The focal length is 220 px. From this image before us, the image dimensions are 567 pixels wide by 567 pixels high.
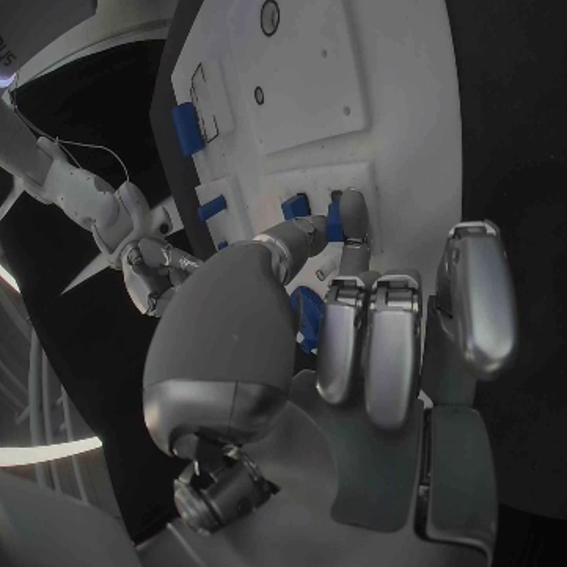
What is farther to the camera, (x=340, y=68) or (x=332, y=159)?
(x=332, y=159)

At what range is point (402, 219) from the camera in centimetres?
11.0

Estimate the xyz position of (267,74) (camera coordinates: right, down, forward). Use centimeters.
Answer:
(-1.4, -11.6, 12.3)

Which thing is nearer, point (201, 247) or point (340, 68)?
point (340, 68)

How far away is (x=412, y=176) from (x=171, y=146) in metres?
0.515

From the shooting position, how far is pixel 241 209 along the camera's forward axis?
0.832 feet

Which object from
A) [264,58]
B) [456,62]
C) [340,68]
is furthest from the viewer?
[264,58]

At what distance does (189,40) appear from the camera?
0.625 feet

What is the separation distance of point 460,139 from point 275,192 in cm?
14.5

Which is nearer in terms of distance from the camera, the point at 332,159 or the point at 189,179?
the point at 332,159

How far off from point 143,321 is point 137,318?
0.151 ft

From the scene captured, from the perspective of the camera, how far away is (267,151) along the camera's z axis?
0.163 metres

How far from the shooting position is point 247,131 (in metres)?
0.184

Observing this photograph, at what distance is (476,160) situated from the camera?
2.66 inches

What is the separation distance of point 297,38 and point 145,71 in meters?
1.728

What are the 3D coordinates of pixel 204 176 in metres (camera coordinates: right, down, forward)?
(-0.130, -0.134, 0.320)

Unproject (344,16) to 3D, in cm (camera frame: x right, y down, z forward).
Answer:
(2.7, -10.4, 6.9)

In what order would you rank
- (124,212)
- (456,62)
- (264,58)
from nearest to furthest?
(456,62) < (264,58) < (124,212)

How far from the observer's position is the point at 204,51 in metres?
0.177

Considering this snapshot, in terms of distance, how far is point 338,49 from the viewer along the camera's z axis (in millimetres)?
81

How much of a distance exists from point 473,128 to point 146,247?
38.5 centimetres

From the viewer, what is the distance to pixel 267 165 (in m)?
0.185

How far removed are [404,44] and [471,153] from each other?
0.053 meters
